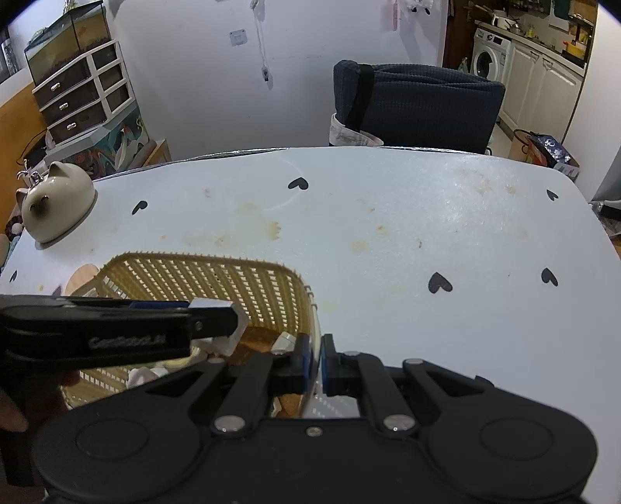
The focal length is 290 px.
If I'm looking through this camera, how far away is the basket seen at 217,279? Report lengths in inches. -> I'd say 8.1in.
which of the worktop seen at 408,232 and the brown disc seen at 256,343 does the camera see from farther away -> The worktop, by depth.
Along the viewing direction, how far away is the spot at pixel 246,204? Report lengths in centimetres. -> Roughly 36.7cm from the viewpoint.
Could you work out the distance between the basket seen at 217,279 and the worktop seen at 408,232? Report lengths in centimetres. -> Roughly 21.9cm.
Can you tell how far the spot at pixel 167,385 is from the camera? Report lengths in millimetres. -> 64mm, roughly.
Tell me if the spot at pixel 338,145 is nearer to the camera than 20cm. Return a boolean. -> false
